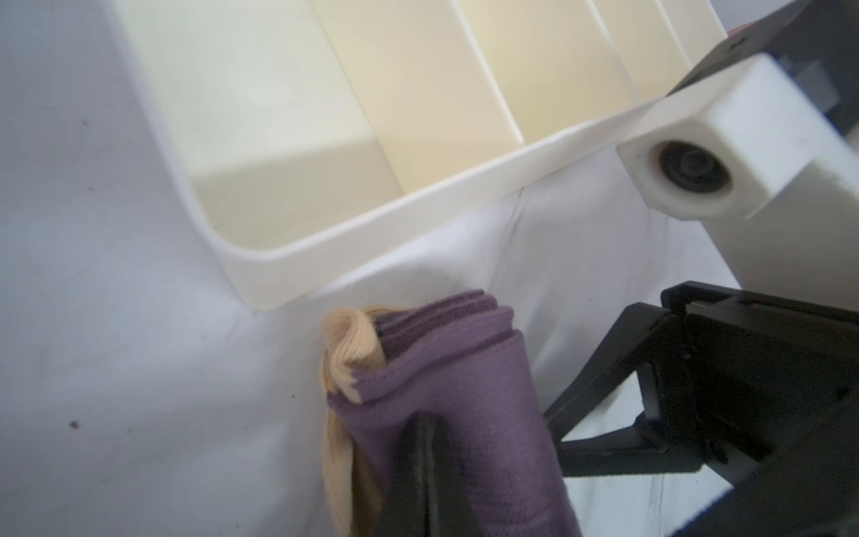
Compared with the jaws, is the cream divided tray near x=344, y=120 on the left or the right? Use a full sentence. With the gripper as reference, the cream divided tray near x=344, y=120 sits to the left.
what's the side-to-side gap from the fingers to the fabric near x=454, y=372
Use a full sentence. Lining my fingers up with the fabric near x=454, y=372 takes a sideways move of 0.9 centimetres right.
Tell me how much farther the gripper must advance to line up with the cream divided tray near x=344, y=120. Use a full sentence. In the pointing direction, the distance still to close between the jaws and the cream divided tray near x=344, y=120 is 7.9 centimetres.
I'd like the distance from the camera to the fabric near x=454, y=372. Use a full sentence. Seen from the camera, the fabric near x=454, y=372 lies at a depth of 8.4 centimetres.
